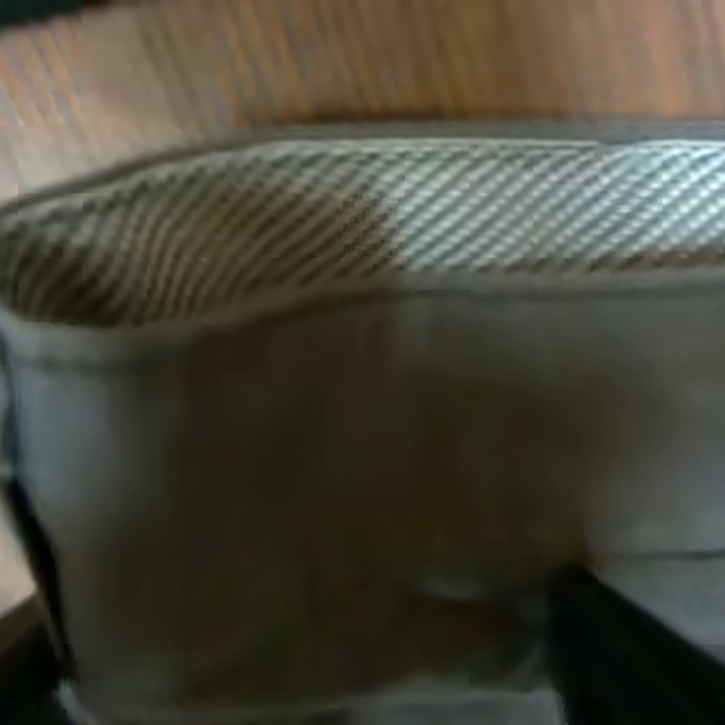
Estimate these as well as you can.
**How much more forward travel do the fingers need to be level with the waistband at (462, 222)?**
0.008 m

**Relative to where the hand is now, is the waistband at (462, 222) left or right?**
right

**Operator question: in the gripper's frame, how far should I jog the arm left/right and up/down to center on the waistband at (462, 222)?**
0.015 m right, 0.053 m up

